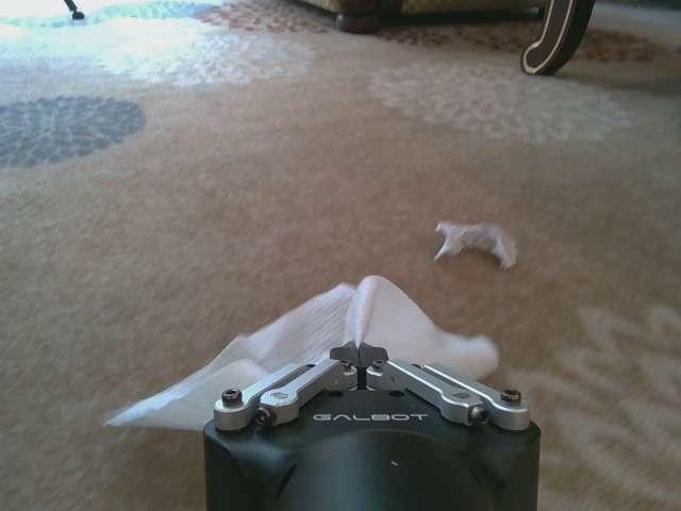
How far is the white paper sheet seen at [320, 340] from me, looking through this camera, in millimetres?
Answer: Around 275 millimetres.
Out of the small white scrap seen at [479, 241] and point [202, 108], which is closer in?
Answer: Going with the small white scrap seen at [479, 241].
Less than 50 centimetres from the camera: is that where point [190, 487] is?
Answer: Yep.
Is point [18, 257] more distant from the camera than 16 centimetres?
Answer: Yep.
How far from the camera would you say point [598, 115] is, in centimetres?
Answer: That's 67.5 centimetres.
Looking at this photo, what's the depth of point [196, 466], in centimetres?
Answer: It's roughly 21.5 centimetres from the lens.
